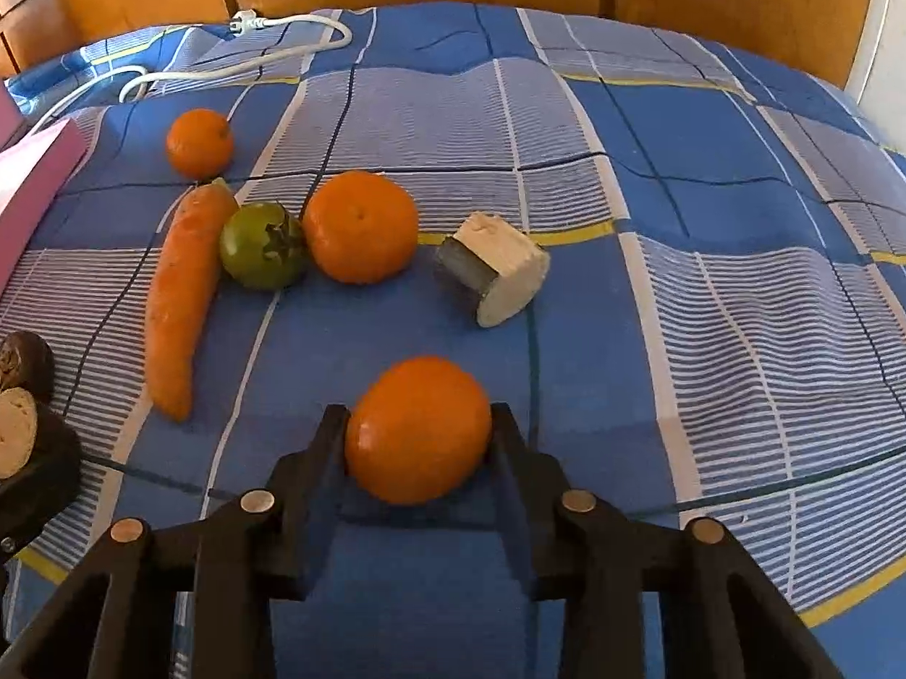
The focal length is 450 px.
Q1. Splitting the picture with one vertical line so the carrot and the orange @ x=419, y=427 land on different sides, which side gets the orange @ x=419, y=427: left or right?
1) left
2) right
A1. 2) right

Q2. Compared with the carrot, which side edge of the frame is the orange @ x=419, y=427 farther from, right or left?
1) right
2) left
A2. 2) left

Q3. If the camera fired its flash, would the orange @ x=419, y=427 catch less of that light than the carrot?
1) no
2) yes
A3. 1) no

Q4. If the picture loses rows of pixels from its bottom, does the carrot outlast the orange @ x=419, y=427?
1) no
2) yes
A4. 2) yes

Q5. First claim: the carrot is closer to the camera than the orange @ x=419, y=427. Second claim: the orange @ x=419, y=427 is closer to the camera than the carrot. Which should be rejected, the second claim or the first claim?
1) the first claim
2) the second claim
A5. 1) the first claim

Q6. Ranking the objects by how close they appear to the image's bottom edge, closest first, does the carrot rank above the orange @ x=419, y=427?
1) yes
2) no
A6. 2) no

